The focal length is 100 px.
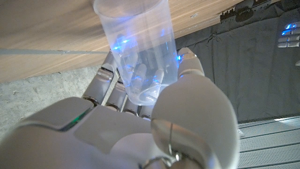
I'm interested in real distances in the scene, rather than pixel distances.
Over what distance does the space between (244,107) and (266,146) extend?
1.064 m

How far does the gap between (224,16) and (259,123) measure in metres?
2.277

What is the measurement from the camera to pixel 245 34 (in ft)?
2.387

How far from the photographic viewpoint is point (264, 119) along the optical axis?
918 mm

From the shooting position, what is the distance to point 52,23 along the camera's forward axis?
0.099 m

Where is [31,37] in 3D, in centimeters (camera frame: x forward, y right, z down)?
(11.0, -12.4, -4.8)

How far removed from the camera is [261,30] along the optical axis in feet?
2.321

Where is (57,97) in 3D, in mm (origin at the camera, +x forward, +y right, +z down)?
(378, -328, 37)

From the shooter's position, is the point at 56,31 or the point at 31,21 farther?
the point at 56,31

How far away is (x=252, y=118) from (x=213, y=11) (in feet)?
3.567

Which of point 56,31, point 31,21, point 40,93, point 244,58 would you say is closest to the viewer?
point 31,21

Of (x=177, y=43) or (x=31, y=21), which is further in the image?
(x=177, y=43)

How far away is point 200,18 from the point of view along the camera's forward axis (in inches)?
13.14

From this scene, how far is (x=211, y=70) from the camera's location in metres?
0.834

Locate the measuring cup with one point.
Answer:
(138, 52)

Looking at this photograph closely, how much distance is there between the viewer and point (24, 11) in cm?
7.5

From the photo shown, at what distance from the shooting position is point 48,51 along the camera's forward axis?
0.532 feet

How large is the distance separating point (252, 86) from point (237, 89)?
0.348 ft
